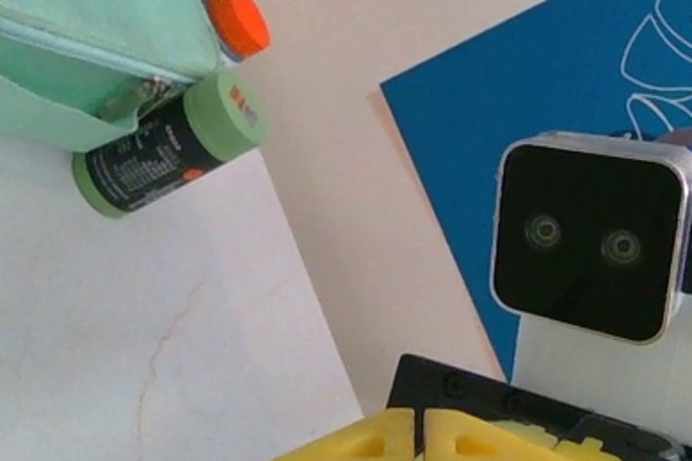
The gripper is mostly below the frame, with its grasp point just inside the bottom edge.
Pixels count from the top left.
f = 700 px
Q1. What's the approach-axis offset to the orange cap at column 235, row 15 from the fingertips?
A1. 41.0 cm

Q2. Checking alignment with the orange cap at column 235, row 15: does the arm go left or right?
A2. Left

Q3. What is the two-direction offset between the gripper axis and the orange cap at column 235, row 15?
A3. 12.5 cm to the left, 3.8 cm down

